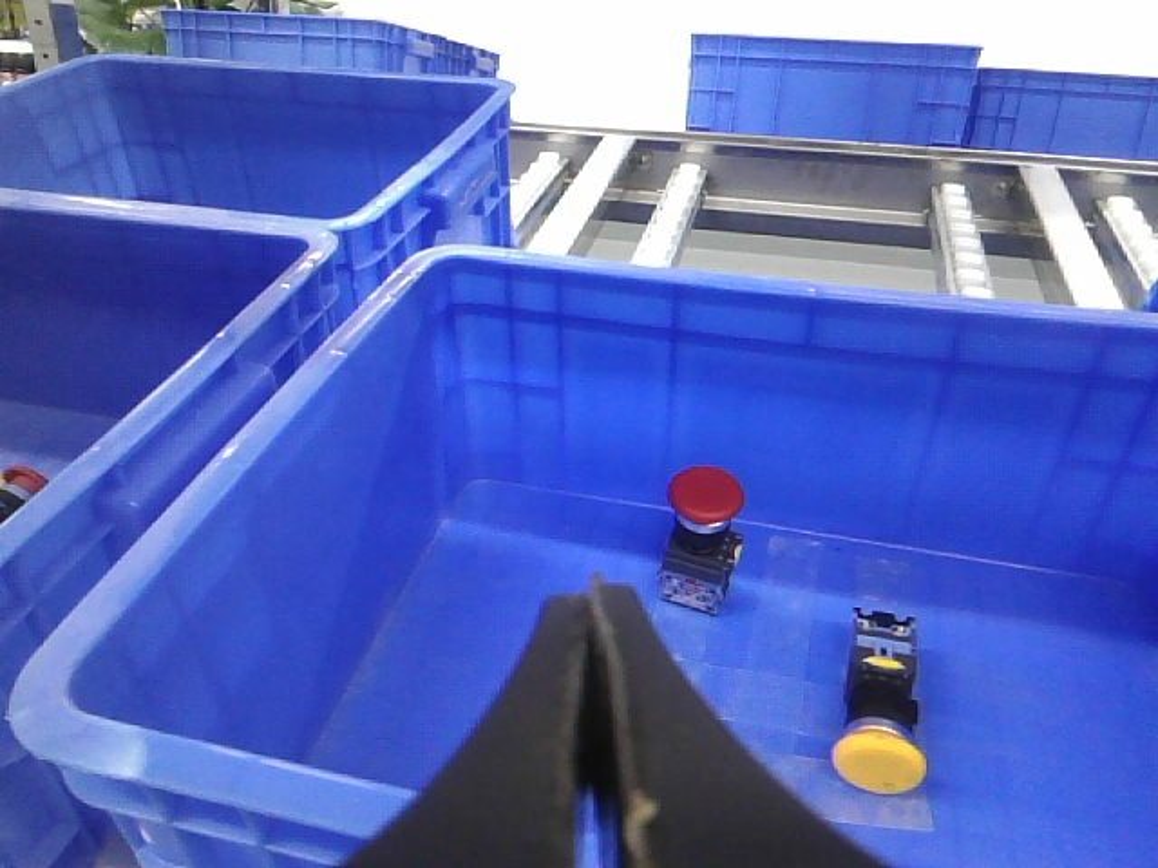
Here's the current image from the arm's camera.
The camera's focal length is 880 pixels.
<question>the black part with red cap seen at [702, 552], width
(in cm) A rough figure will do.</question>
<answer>Close to 4 cm.</answer>
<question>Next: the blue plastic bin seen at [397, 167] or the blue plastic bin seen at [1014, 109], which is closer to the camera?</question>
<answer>Should be the blue plastic bin seen at [397, 167].</answer>
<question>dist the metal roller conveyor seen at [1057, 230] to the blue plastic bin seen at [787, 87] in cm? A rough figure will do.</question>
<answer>47 cm</answer>
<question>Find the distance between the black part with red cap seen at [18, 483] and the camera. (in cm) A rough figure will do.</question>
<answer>Its depth is about 51 cm.</answer>
